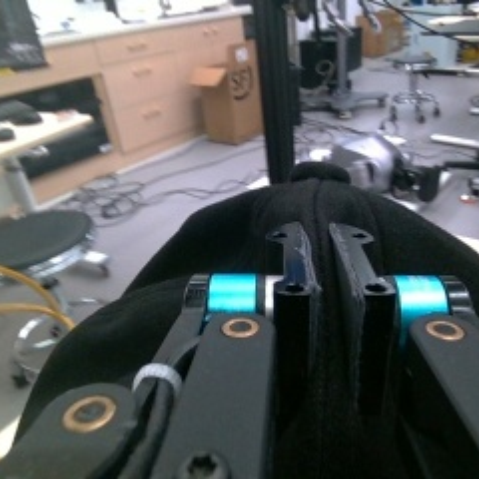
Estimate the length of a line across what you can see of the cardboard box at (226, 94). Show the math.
Actual size ≈ 54.0 cm
Opposite edges: (223, 63), (231, 142)
Size in pixels = √((231 − 223)² + (142 − 63)²) = 79 px
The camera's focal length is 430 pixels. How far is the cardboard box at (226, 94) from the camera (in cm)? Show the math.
Distance = focal length × actual size / size in pixels = 430 × 54.0 / 79 = 293.9 cm
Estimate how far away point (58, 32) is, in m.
2.422
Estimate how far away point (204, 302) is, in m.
0.084
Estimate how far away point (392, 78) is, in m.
4.333
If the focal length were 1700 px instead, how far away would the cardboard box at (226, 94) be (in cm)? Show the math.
Distance = focal length × actual size / size in pixels = 1700 × 54.0 / 79 = 1162.0 cm
